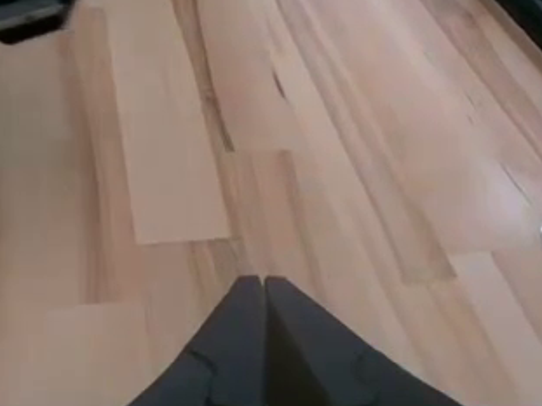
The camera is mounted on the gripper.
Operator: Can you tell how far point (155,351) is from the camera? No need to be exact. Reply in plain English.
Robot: Estimated at 20 cm.
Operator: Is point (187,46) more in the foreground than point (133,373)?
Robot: No
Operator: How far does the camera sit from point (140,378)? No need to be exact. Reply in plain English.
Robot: Looks like 19 cm.
